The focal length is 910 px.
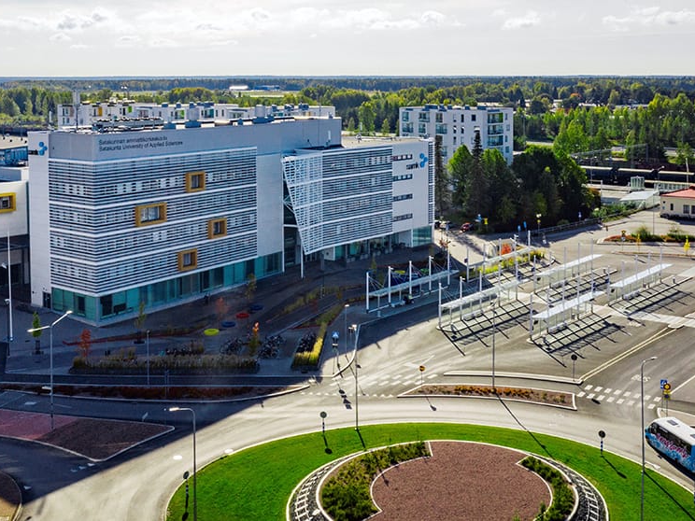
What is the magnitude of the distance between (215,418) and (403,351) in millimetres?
20593

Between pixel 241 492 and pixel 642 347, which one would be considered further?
pixel 642 347

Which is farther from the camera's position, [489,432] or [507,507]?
[489,432]

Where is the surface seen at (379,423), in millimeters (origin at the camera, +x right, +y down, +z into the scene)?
(2246, 11277, 63160)

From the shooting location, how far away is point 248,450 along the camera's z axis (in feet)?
193

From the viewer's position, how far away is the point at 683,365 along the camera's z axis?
73.1 metres

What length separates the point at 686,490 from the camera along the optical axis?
5143 cm

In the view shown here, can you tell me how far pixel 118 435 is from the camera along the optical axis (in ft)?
203

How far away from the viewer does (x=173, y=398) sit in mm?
69124

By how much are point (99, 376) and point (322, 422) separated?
69.5 ft

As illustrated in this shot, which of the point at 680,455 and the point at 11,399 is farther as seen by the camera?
the point at 11,399

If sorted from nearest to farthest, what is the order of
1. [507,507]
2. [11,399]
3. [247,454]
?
[507,507] → [247,454] → [11,399]

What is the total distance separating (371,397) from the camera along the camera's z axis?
68550 millimetres

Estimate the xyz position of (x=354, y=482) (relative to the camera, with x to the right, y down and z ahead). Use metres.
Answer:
(0.42, 12.77, 52.67)

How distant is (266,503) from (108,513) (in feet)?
28.1

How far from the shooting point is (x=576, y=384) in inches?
2744

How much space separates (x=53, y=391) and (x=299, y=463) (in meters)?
24.2

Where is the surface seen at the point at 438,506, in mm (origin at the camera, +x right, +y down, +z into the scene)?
(4968, 13413, 49520)

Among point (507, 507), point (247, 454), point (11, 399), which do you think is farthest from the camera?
point (11, 399)

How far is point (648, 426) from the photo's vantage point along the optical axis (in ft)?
198

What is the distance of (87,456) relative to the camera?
58.6m

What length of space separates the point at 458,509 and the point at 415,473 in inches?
207

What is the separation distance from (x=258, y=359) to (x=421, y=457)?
24382mm
